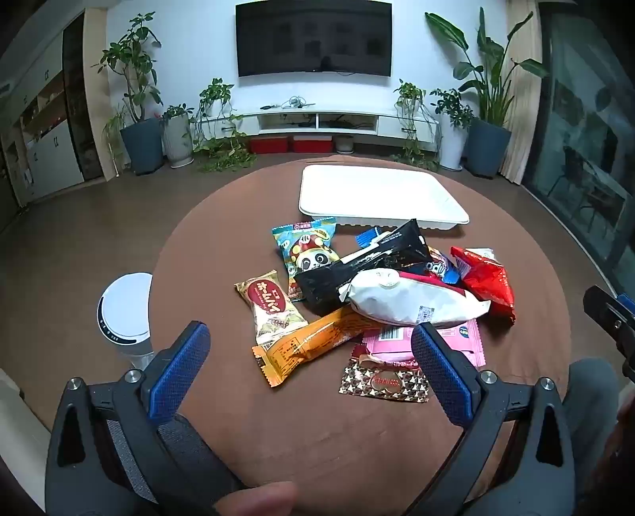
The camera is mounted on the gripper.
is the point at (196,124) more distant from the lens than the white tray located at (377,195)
yes
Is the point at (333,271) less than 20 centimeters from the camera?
no
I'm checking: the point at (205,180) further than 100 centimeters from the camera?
yes
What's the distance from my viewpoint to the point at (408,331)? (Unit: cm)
Estimated at 23.9 centimeters.
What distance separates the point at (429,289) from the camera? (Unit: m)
0.236 meters.
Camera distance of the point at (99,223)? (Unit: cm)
136.6 centimeters or so.
